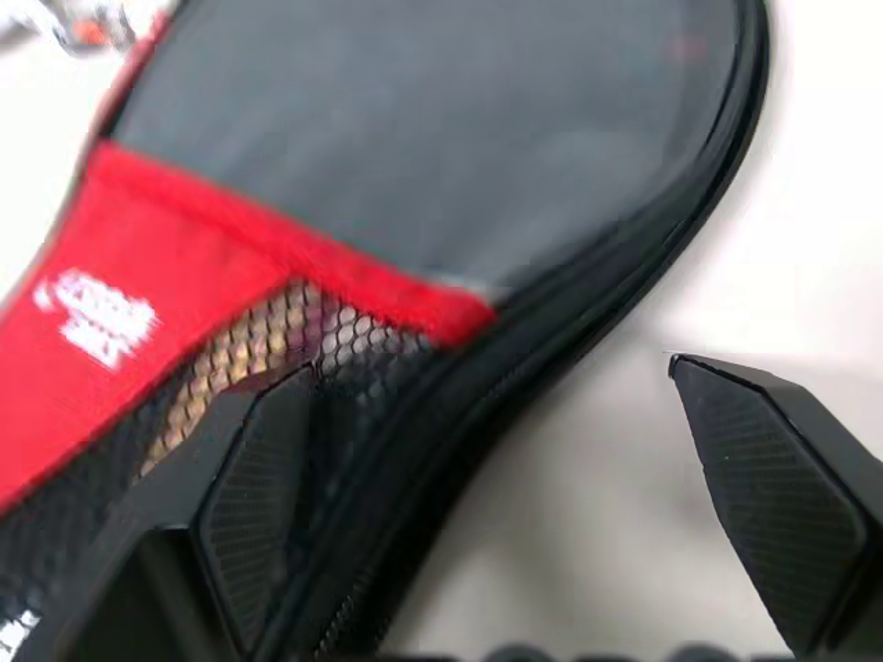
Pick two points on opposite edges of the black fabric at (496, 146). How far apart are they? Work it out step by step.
Physical size ~ 15.4 cm
Edge pixels: (131, 146), (701, 146)
Size in the image = 701 - 131 = 570 px
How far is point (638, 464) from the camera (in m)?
0.11
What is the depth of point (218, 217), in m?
0.13
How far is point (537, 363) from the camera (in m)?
0.11
